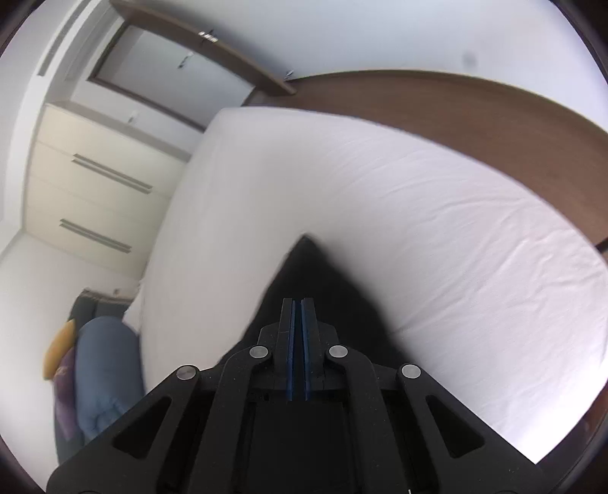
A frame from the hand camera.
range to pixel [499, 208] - 0.120 metres
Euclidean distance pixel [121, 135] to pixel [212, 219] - 2.626 metres
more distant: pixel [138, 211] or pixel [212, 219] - pixel [138, 211]
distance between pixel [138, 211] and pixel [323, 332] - 3.282 metres
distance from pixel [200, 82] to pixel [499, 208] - 4.096 metres
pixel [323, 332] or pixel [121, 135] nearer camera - pixel [323, 332]
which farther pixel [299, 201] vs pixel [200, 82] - pixel [200, 82]
